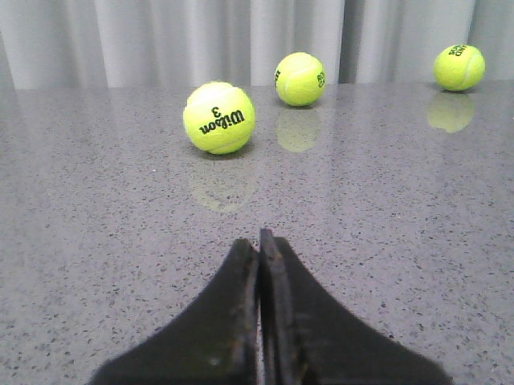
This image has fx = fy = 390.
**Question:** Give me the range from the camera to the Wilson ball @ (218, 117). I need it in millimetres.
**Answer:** 357 millimetres

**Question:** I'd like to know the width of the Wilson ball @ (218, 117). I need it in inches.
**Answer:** 2.7 inches

